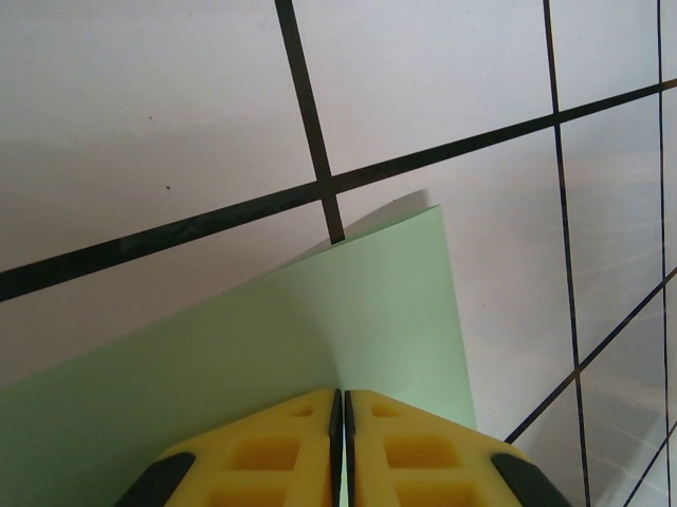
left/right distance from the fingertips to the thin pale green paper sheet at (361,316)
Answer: Right by 0.004 m.
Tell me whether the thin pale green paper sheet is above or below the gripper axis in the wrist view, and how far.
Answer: Up by 0.016 m.
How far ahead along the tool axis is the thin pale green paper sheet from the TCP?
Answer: 0.013 m.
